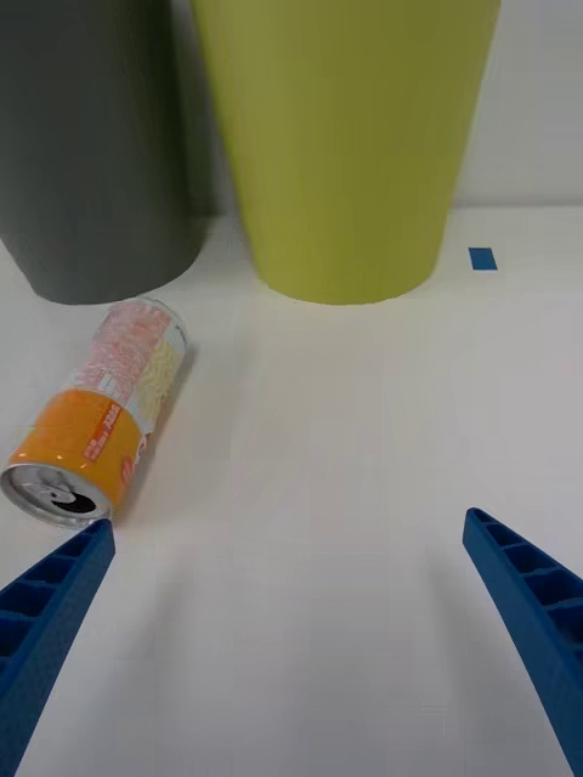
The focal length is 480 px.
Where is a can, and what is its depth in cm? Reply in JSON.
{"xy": [84, 452], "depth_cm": 21.0}
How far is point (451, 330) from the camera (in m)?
0.33
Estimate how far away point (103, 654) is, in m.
0.19
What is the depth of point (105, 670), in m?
0.19
